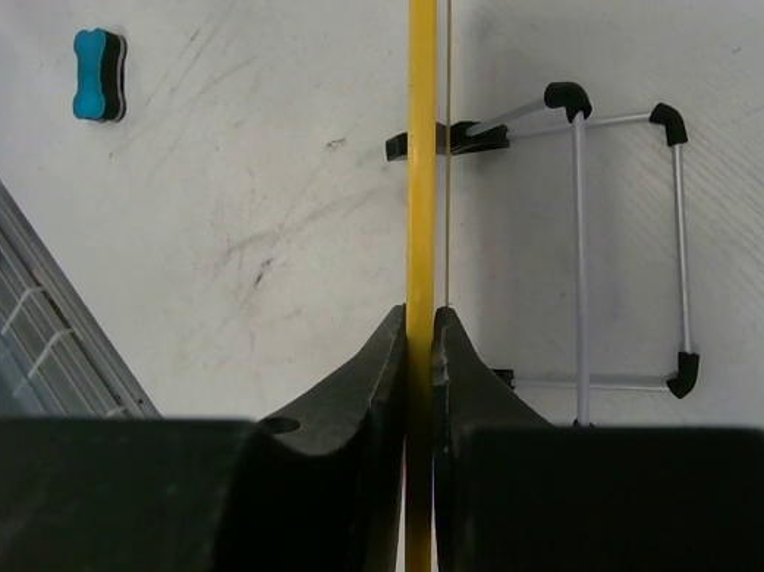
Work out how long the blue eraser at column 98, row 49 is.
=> It's about 72 millimeters long.
